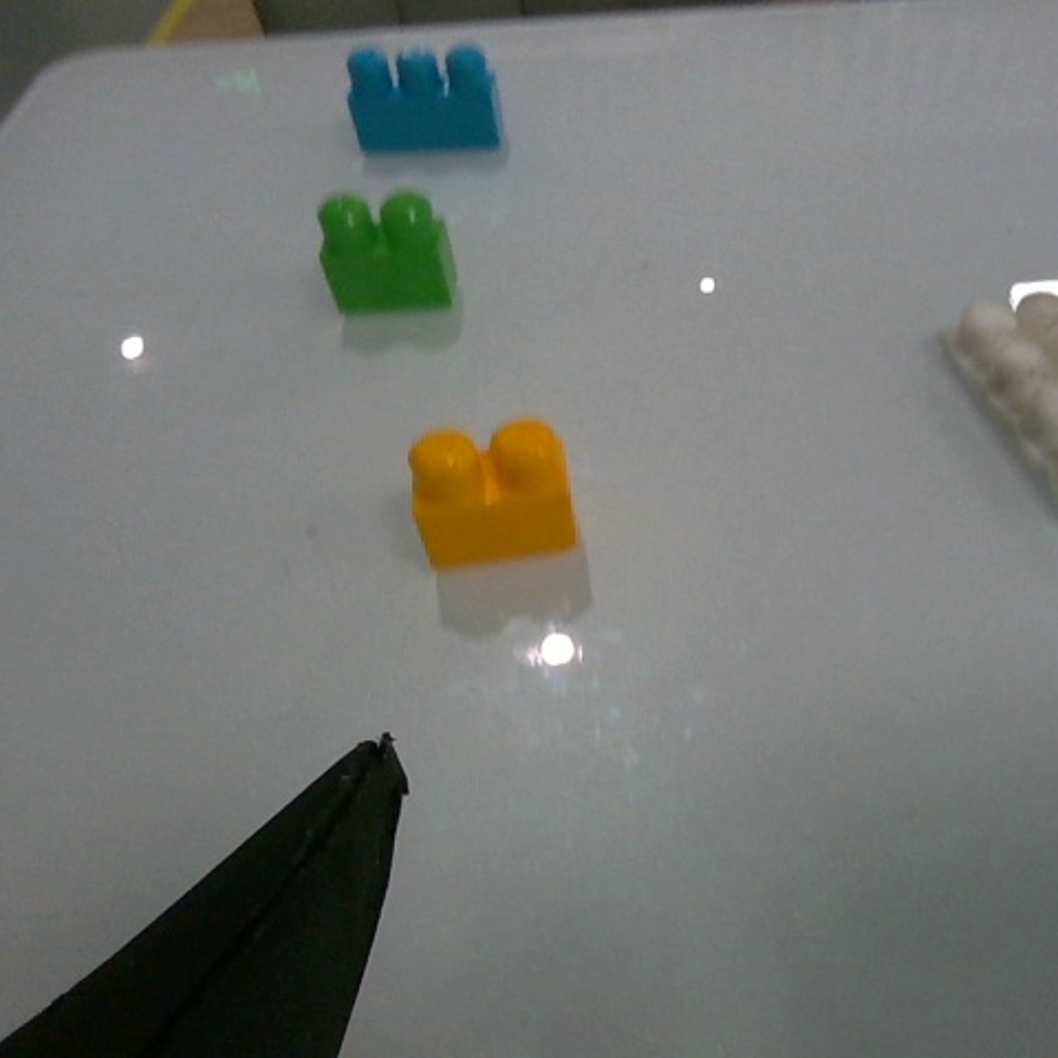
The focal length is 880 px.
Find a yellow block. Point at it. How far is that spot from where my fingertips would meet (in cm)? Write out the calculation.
Where the fingertips would meet: at (726, 727), depth ~ 10.2 cm
Yellow block: at (490, 505), depth ~ 35.1 cm
Ahead = object depth - fingertip depth = 35.1 - 10.2 = 24.9 cm
Right of the fingertips ~ -7.2 cm
Down from the fingertips ~ -3.6 cm
Distance = sqrt(ahead**2 + right**2 + down**2) = sqrt(24.9**2 + (-7.2)**2 + (-3.6)**2) = 26.2 cm
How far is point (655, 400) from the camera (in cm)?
44.0
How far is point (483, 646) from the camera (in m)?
0.352
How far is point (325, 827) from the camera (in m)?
0.083
